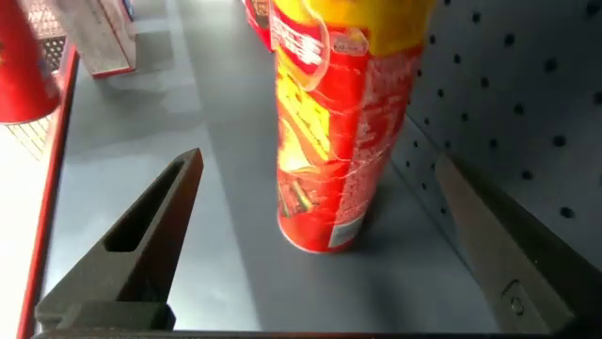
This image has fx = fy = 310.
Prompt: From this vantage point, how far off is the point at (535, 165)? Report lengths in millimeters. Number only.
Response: 156

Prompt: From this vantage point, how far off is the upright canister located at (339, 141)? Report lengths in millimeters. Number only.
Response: 144

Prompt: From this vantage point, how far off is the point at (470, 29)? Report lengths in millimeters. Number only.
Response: 169

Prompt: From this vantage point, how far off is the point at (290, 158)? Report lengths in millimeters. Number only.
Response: 173

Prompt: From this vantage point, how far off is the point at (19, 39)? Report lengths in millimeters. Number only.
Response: 227

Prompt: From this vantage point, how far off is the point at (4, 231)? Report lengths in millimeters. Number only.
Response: 246

